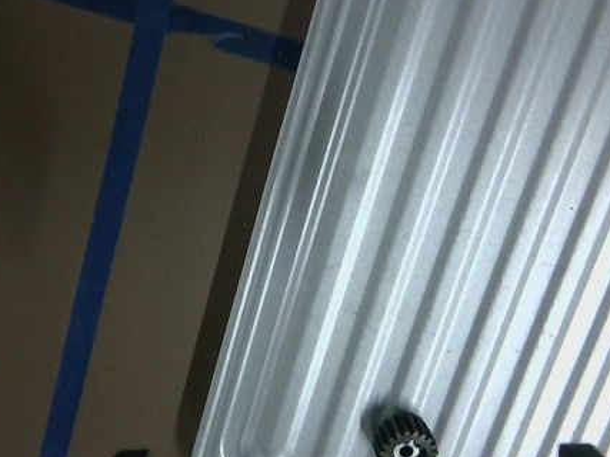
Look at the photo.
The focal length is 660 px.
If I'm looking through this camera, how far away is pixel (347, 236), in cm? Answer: 22.8 cm
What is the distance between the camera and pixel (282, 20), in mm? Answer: 211 mm
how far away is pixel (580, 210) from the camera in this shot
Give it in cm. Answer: 22.6 cm
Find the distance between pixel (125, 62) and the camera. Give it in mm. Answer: 215 mm
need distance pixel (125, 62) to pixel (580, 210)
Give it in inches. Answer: 6.3 in
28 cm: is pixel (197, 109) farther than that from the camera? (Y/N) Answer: N
